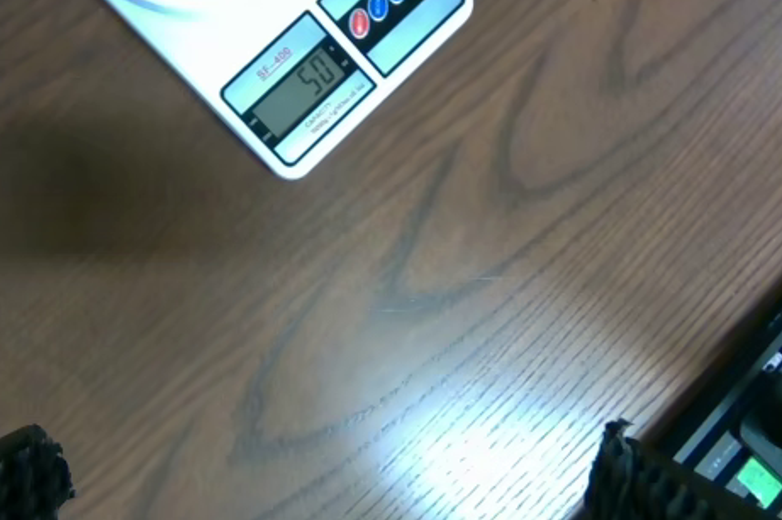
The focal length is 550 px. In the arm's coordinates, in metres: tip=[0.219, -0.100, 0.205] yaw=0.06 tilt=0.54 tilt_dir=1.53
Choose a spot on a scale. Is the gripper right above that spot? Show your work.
Scale: pixel (296, 43)
Going straight down, the gripper lands at: (307, 365)
Offset right in the picture ≈ -0.009 m
Offset up in the picture ≈ 0.174 m
Picture right, in the arm's axes = (cos(yaw), sin(yaw)) = (cos(0.06), sin(0.06)) = (0.998, 0.060)
Picture up, in the arm's axes = (-sin(yaw), cos(yaw)) = (-0.060, 0.998)
Move = offset right × picture right + offset up × picture up = -0.009 × (0.998, 0.060) + 0.174 × (-0.060, 0.998) = (-0.019, 0.173) m
Goal = tip + move = (0.219, -0.100) + (-0.019, 0.173) = (0.200, 0.073) m
Distance to move = √((-0.019)² + 0.173²) = 0.174 m
Lined up (within 0.02 m)? 0.174 ≥ 0.02, so no
